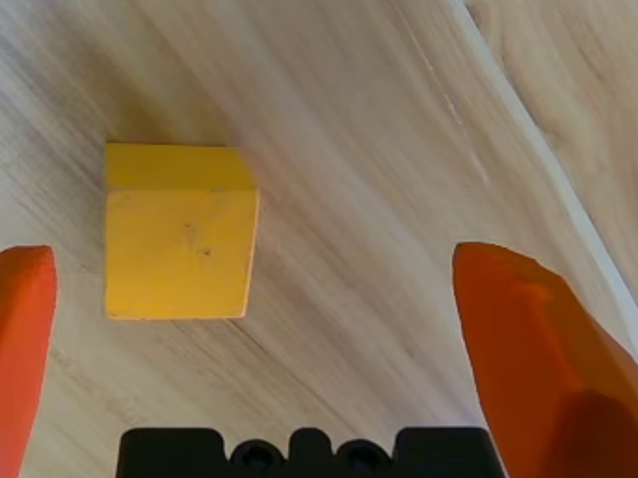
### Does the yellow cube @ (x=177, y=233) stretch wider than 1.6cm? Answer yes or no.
Yes

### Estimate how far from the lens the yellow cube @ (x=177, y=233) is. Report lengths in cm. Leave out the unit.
19.2

